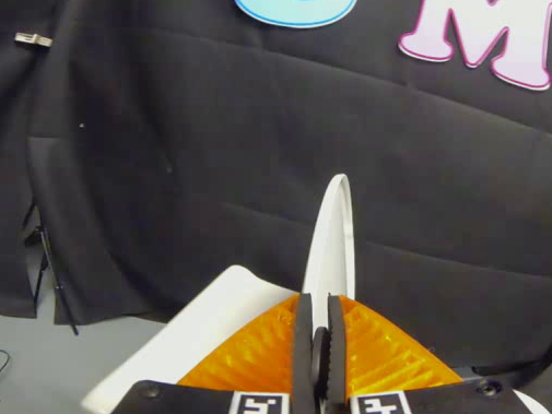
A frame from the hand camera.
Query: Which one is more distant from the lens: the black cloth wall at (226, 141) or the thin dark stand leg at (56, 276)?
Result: The thin dark stand leg
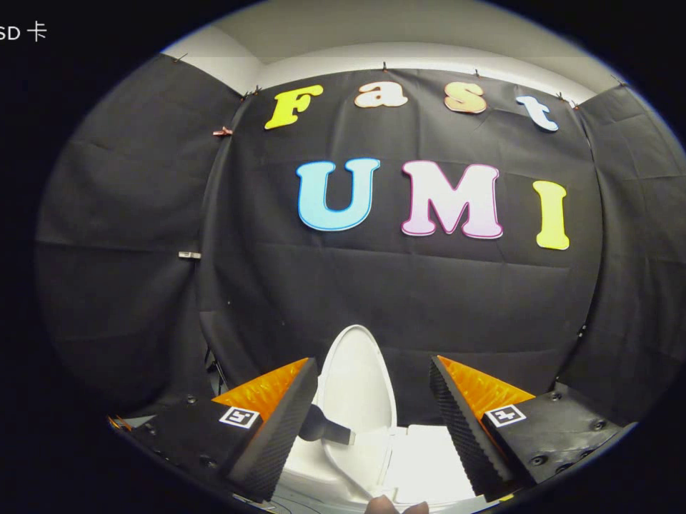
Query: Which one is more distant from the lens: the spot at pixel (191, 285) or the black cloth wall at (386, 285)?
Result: The spot at pixel (191, 285)
